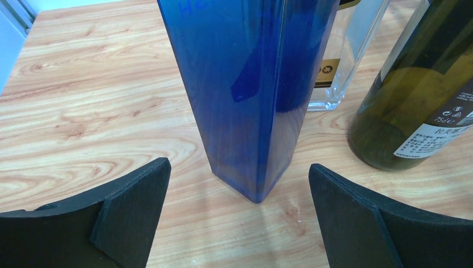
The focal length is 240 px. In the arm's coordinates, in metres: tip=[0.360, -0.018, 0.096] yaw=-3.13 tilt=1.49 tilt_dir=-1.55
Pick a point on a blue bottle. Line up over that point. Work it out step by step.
Blue bottle: pixel (251, 84)
Spot straight below the gripper: (246, 211)
Offset right in the image ≈ 0.009 m
Offset up in the image ≈ 0.003 m
Image right, in the arm's axes = (cos(yaw), sin(yaw)) = (cos(-3.13), sin(-3.13)) = (-1.000, -0.012)
Image up, in the arm's axes = (-sin(yaw), cos(yaw)) = (0.012, -1.000)
Move = offset right × image right + offset up × image up = 0.009 × (-1.000, -0.012) + 0.003 × (0.012, -1.000) = (-0.009, -0.003) m
New position = tip + move = (0.360, -0.018) + (-0.009, -0.003) = (0.351, -0.021) m
Distance to move = √((-0.009)² + (-0.003)²) = 0.009 m
Lined up to begin with (within 0.02 m)? 0.009 < 0.02, so yes
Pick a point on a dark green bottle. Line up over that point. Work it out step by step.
Dark green bottle: pixel (418, 95)
Spot straight below the gripper: (246, 211)
Offset right in the image ≈ 0.117 m
Offset up in the image ≈ 0.043 m
Image right, in the arm's axes = (cos(yaw), sin(yaw)) = (cos(-3.13), sin(-3.13)) = (-1.000, -0.012)
Image up, in the arm's axes = (-sin(yaw), cos(yaw)) = (0.012, -1.000)
Move = offset right × image right + offset up × image up = 0.117 × (-1.000, -0.012) + 0.043 × (0.012, -1.000) = (-0.116, -0.044) m
New position = tip + move = (0.360, -0.018) + (-0.116, -0.044) = (0.244, -0.062) m
Distance to move = √((-0.116)² + (-0.044)²) = 0.124 m
Lined up to begin with (within 0.02 m)? 0.124 ≥ 0.02, so no
